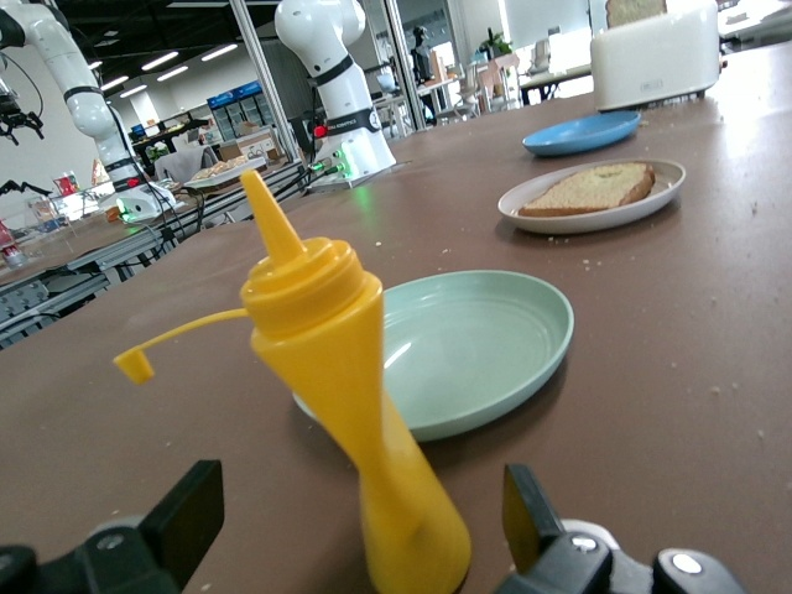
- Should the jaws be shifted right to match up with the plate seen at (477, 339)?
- Yes.
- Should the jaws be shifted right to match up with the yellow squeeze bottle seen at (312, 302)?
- No.
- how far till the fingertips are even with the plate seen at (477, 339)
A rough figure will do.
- Approximately 19 centimeters.
